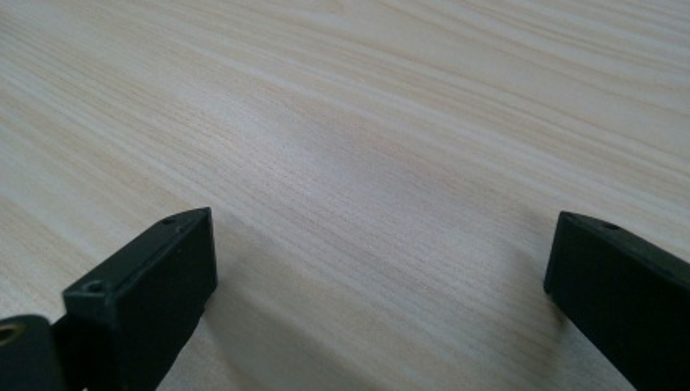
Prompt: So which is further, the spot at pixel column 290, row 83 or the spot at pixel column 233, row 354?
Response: The spot at pixel column 290, row 83

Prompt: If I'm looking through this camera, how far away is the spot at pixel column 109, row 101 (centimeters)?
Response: 13 cm

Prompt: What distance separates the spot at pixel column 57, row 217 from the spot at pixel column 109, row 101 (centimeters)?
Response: 5 cm

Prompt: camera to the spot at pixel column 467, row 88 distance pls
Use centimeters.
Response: 13 cm

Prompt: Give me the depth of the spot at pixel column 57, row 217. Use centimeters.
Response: 11 cm

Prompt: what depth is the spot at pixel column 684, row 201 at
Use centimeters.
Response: 11 cm

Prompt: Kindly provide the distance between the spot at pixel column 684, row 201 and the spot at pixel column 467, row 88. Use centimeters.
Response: 8 cm

